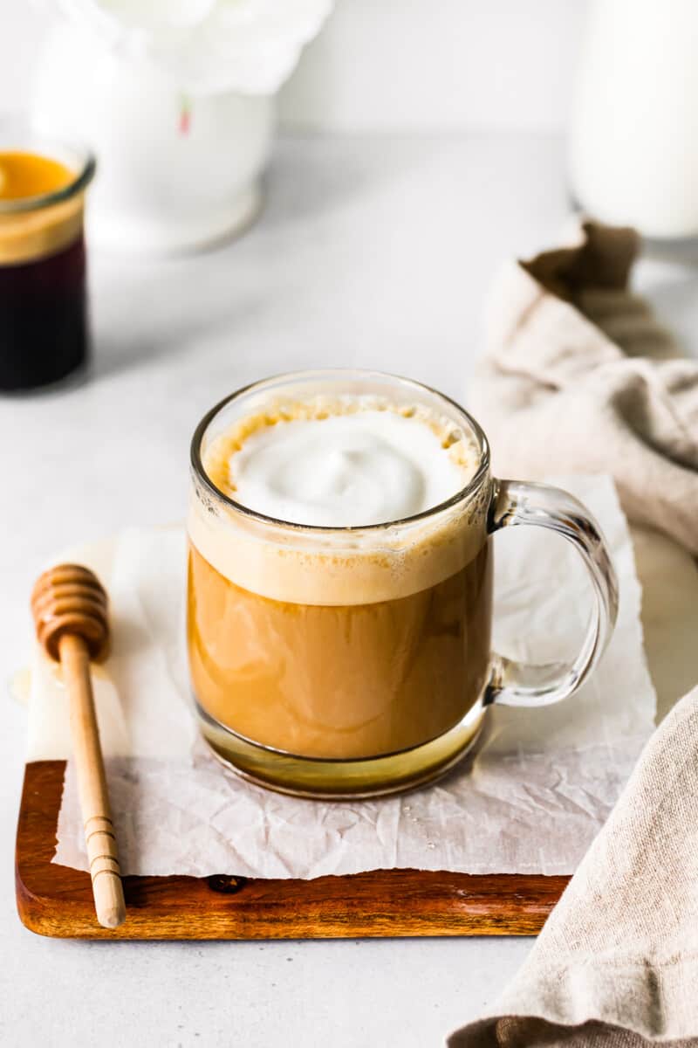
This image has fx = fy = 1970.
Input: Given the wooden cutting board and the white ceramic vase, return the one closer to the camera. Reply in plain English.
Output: The wooden cutting board is the nearer one.
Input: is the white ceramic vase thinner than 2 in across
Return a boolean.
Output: False
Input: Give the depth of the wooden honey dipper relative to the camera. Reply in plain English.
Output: I'd estimate 23.0 in.
